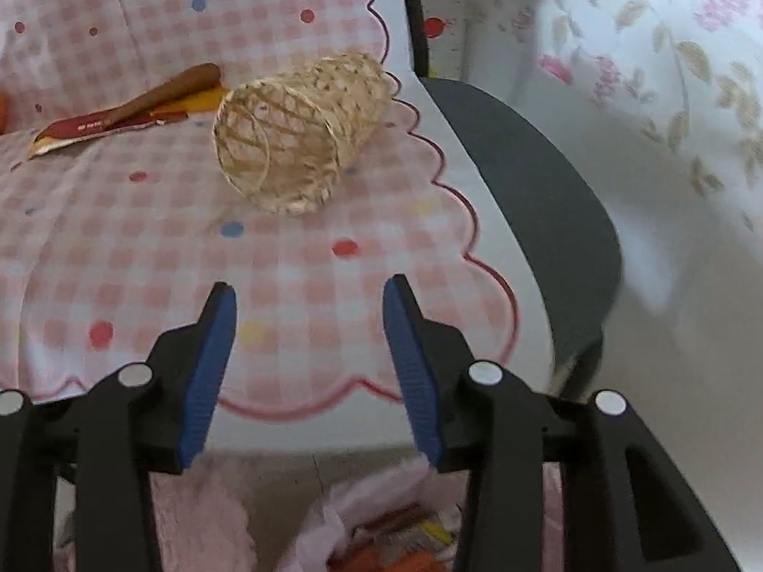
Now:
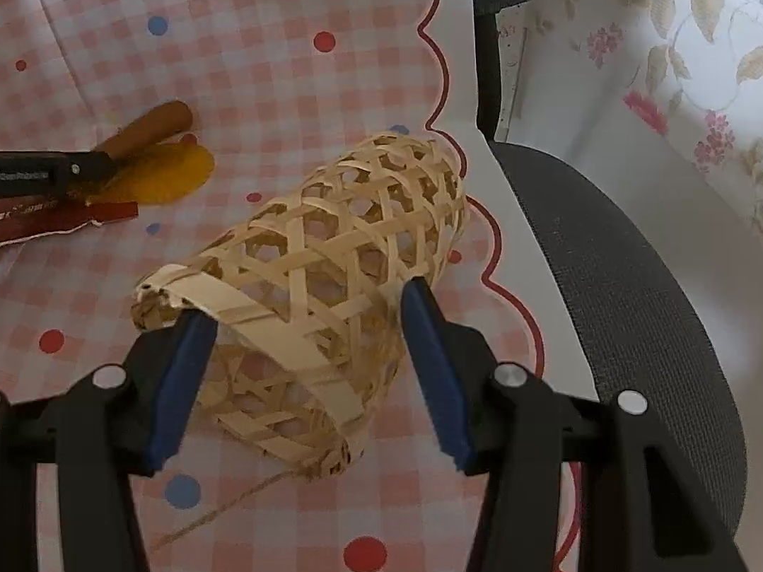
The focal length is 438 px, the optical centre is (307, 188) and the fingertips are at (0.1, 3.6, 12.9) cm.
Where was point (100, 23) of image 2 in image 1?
[157, 1]
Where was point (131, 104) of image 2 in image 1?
[175, 59]
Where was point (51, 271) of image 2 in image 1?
[131, 147]
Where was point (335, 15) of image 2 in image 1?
out of view
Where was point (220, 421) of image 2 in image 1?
[256, 199]
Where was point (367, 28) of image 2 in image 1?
[335, 6]
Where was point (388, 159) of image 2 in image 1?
[342, 63]
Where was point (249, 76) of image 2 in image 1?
[258, 39]
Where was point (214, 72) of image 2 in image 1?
[235, 36]
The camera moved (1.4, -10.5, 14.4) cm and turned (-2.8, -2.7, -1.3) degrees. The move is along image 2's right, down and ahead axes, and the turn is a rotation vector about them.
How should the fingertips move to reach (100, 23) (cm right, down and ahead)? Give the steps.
In image 1: (157, 1)
Lens distortion: too large to triangulate
Depth ≈ 27.5 cm
Right of the camera ≈ -15.0 cm
Down from the camera ≈ -11.9 cm
From the fingertips = (right, down, depth) − fingertips = (-15.0, -11.9, 27.5) − (0.1, 3.6, 12.9) = (-15.1, -15.5, 14.6) cm
Between the fingers? no
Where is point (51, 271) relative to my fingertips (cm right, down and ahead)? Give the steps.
In image 1: (131, 147)
Lens distortion: too large to triangulate
Depth ≈ 22.0 cm
Right of the camera ≈ -14.9 cm
Down from the camera ≈ 4.8 cm
From the fingertips = (right, down, depth) − fingertips = (-14.9, 4.8, 22.0) − (0.1, 3.6, 12.9) = (-15.0, 1.2, 9.1) cm
Between the fingers? no
